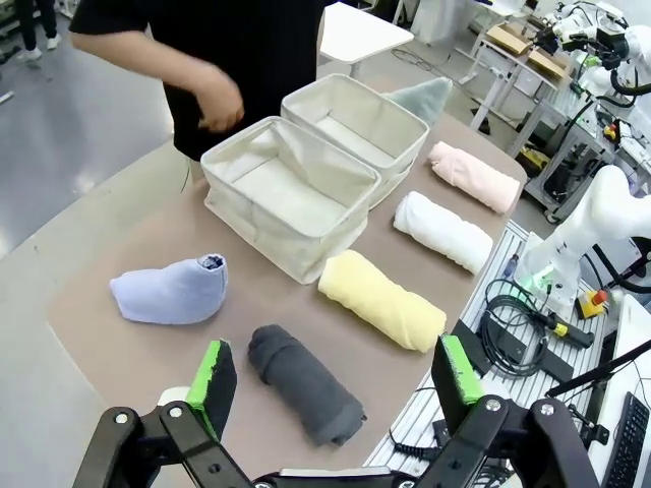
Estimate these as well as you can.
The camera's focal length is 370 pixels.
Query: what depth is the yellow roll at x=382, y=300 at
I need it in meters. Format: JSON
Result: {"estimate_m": 0.595}
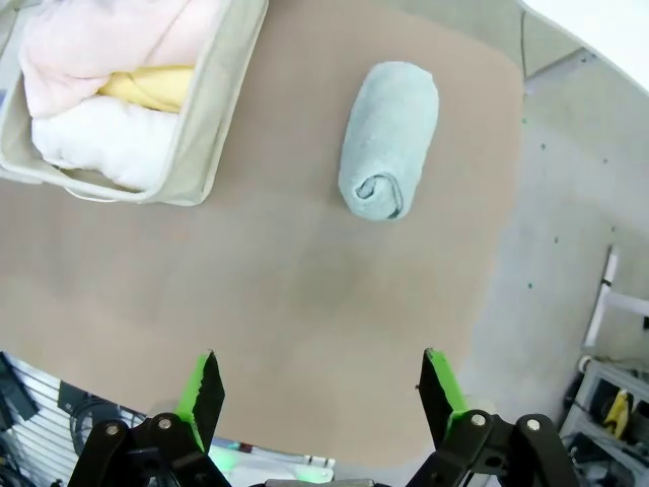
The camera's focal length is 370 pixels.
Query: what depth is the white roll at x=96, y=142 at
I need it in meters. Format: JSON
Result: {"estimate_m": 0.297}
